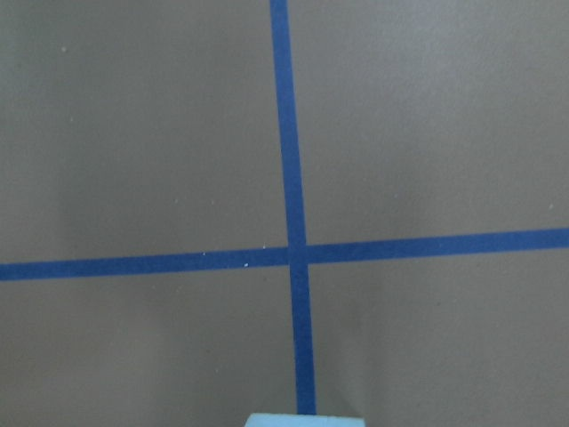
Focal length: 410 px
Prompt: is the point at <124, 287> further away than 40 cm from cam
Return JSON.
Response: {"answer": false}

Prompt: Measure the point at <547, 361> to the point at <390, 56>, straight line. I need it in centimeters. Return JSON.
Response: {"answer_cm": 18.0}

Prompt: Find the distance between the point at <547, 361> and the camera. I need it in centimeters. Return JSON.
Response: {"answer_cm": 20.7}

